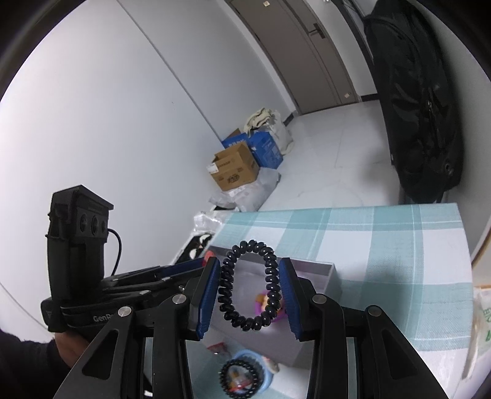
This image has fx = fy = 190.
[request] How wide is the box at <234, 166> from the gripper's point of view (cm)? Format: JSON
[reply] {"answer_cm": 29.3}
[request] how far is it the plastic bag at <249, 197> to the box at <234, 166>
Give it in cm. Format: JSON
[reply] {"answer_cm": 21.4}
